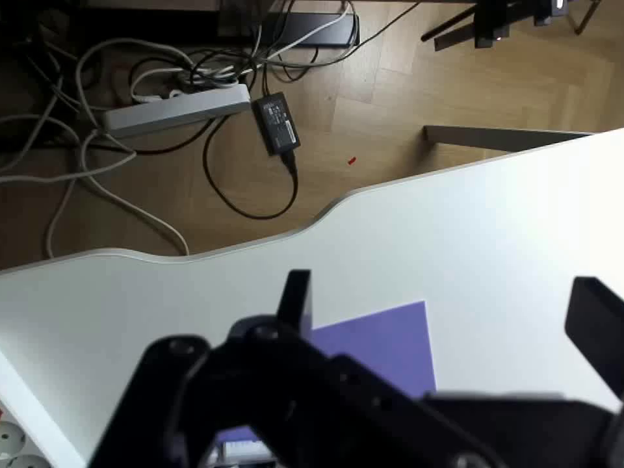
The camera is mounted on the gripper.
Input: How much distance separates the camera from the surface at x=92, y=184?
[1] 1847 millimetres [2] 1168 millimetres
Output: [2]
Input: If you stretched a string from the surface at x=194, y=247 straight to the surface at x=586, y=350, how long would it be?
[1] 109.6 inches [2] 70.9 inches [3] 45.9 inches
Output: [3]
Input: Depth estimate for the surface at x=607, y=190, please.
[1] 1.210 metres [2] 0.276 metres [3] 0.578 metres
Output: [3]
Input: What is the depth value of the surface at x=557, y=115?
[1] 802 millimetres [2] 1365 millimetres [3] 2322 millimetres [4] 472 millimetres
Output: [2]
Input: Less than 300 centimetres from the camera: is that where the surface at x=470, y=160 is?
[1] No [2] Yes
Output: [2]
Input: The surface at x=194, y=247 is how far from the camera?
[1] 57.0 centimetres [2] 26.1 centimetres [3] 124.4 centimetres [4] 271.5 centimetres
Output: [3]
